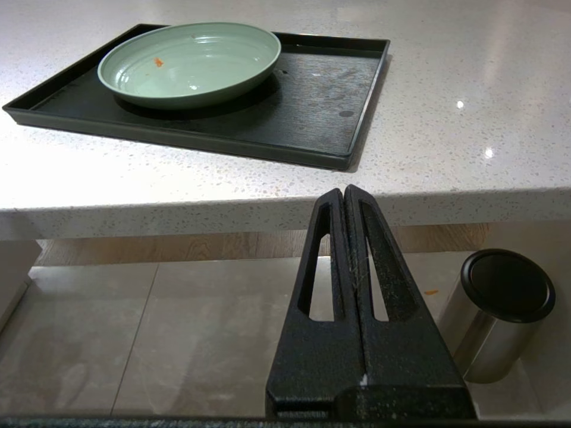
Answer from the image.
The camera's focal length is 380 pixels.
Looking at the bin located at (497, 315) and the surface at (168, 38), the camera sits closer to the surface at (168, 38).
